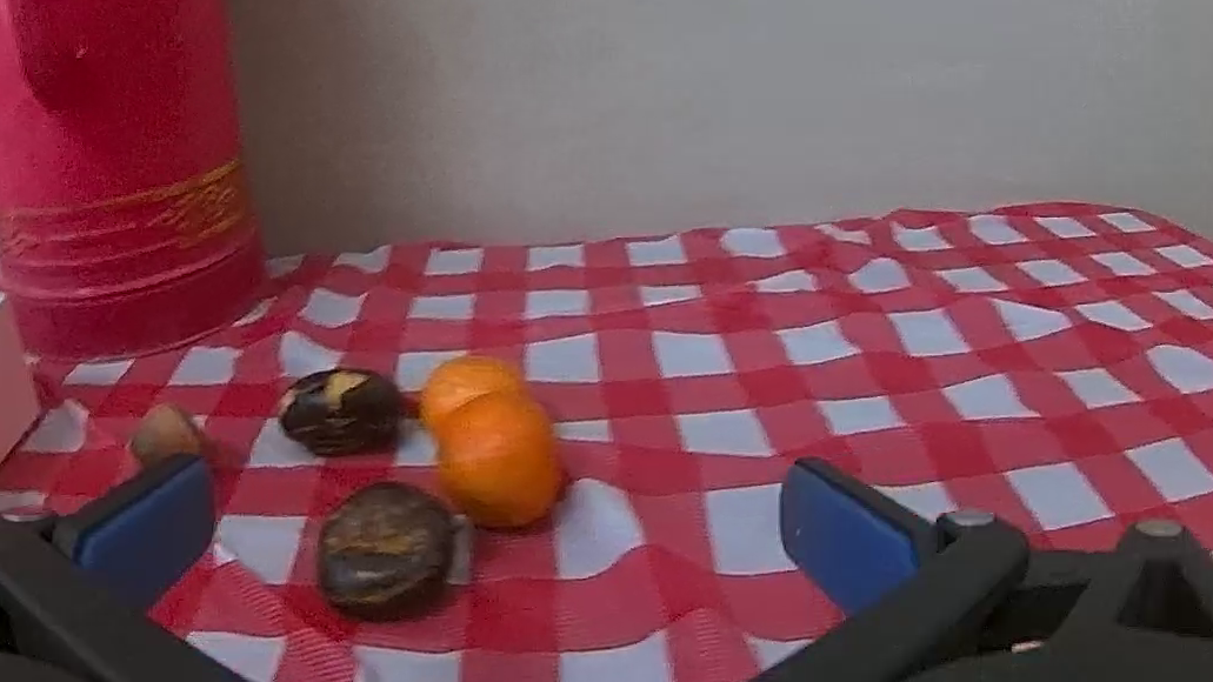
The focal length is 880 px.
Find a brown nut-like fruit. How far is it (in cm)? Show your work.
Pixel: (342, 412)
Edges: (279, 418), (404, 404)
Size in the image = sqrt((404 - 279)**2 + (418 - 404)**2) = 126 px
True size ~ 4.5 cm
Distance from the camera = focal length * true size / size in the image = 880 * 4.5 / 126 = 31.4 cm
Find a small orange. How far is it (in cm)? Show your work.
Pixel: (499, 469)
Edges: (489, 393), (507, 527)
Size in the image = sqrt((507 - 489)**2 + (527 - 393)**2) = 135 px
True size ~ 4.1 cm
Distance from the camera = focal length * true size / size in the image = 880 * 4.1 / 135 = 26.7 cm
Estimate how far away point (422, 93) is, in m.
0.499
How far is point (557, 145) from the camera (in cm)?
50.7
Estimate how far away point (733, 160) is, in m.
0.506
